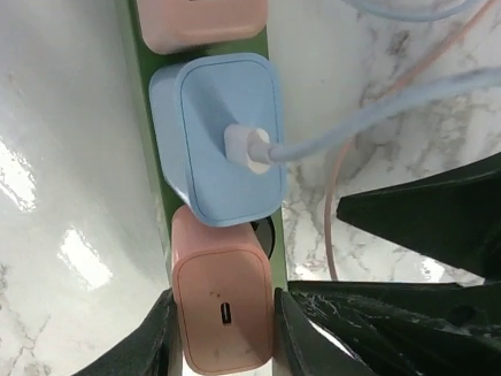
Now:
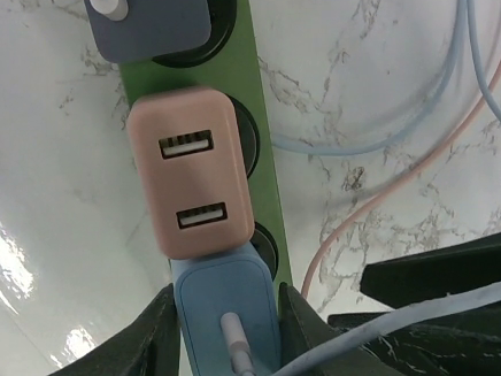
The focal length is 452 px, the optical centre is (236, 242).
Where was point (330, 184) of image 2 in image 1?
[375, 46]
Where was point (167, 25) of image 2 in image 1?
out of view
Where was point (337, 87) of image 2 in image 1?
out of view
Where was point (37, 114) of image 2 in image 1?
out of view
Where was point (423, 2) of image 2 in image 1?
out of view
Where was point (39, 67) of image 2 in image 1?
out of view
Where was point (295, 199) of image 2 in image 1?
[341, 59]
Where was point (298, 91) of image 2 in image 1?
out of view
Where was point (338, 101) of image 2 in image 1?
out of view
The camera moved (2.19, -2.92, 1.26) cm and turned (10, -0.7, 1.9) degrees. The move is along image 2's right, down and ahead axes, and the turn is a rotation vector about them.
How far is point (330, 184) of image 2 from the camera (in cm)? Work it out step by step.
Same point in image 1: (375, 46)
Lens distortion: small
Without the rotation = (375, 46) rotated by (-10, 0.7, -1.9) degrees = (368, 129)
Shift in y = 129 - 184 = -55 px
Pixels from centre = 129 - 242 = -113 px
Depth = (focal length × move down - pixels from centre × move ahead) / shift = (452 × (-2.92) - (-113) × 1.26) / (-55) = (-1319.84 - (-142.38)) / (-55) = -1177.46 / (-55) = 21.4 cm
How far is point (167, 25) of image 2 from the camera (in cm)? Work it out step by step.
Same point in image 1: out of view, so can't triangulate
Depth by eye ≈ 12.6 cm
